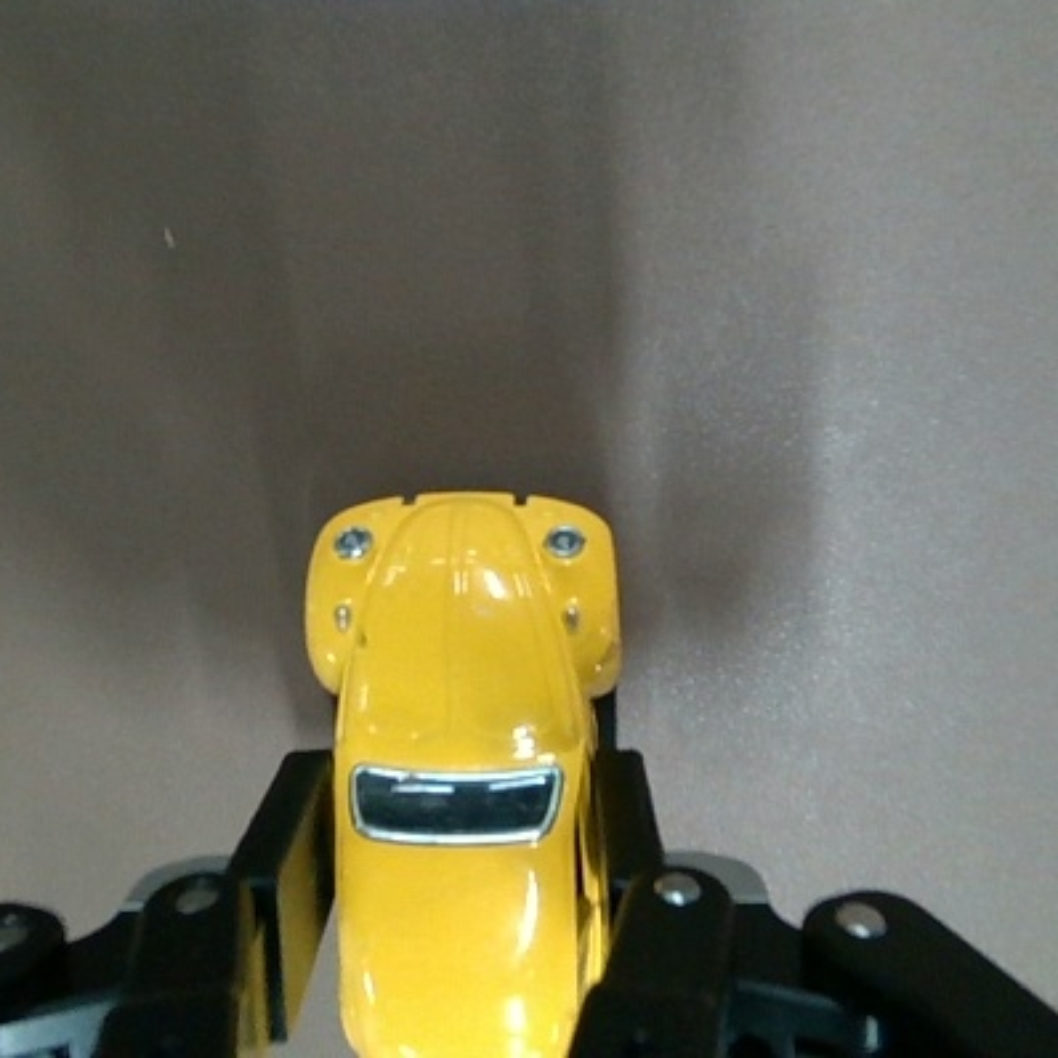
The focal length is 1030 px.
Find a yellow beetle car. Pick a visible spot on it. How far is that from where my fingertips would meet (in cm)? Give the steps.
Where the fingertips would meet: pixel (465, 798), depth ≈ 16.4 cm
Yellow beetle car: pixel (463, 607), depth ≈ 13.1 cm
Ahead = object depth - fingertip depth = 13.1 - 16.4 = -3.3 cm
Right of the fingertips ≈ 0.2 cm
Down from the fingertips ≈ -3.6 cm
Straight-line distance = √(ahead² + right² + down²) = √((-3.3)² + 0.2² + (-3.6)²) = 4.9 cm
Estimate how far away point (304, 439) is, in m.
0.16
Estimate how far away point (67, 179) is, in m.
0.15
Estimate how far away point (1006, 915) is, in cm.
17.4
